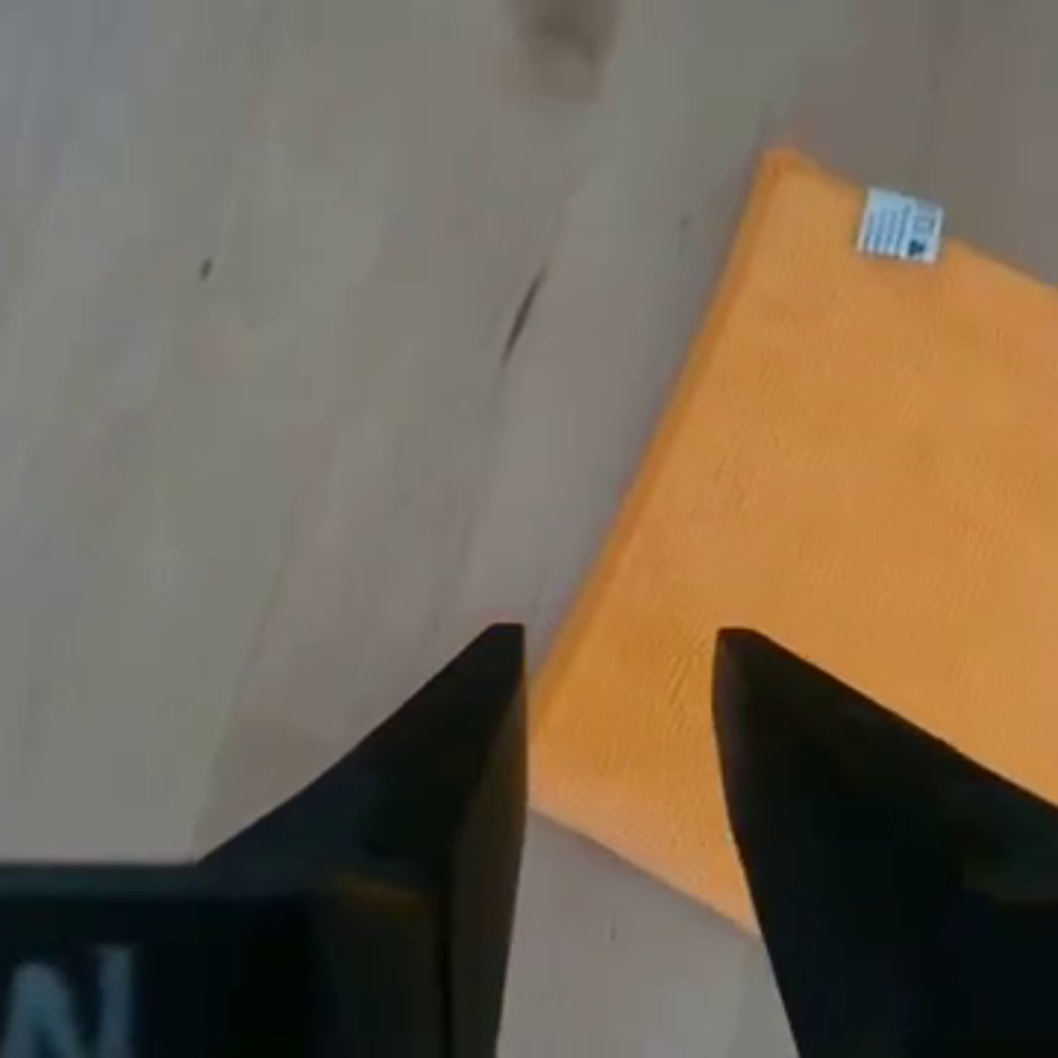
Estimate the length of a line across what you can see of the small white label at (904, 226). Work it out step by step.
Physical size ≈ 2.1 cm
Edge pixels: (863, 220), (941, 233)
Size in the image = √((941 − 863)² + (233 − 220)²) = 79 px
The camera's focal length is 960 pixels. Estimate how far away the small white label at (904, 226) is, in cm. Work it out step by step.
Distance = focal length × physical size / size in the image = 960 × 2.1 / 79 = 25.5 cm
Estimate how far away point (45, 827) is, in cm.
22.9
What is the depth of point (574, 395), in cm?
24.9
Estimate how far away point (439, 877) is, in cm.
6.2
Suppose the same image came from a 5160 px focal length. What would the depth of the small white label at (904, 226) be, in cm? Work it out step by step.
Distance = focal length × physical size / size in the image = 5160 × 2.1 / 79 = 137.2 cm
